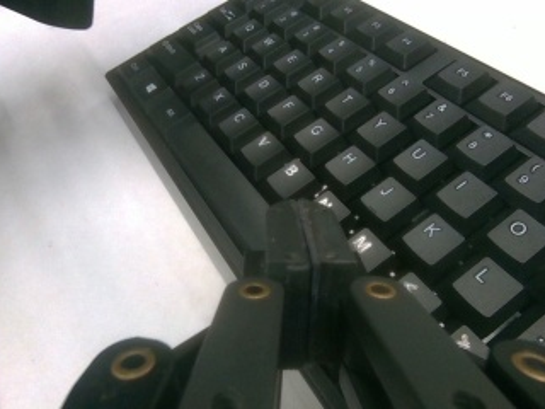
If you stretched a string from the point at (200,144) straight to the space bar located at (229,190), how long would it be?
My estimate is 2.9 centimeters.
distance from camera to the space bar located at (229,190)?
Roughly 14.0 centimeters.
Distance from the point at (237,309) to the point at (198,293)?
Somewhere around 8.0 centimeters.
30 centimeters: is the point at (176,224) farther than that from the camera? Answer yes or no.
No
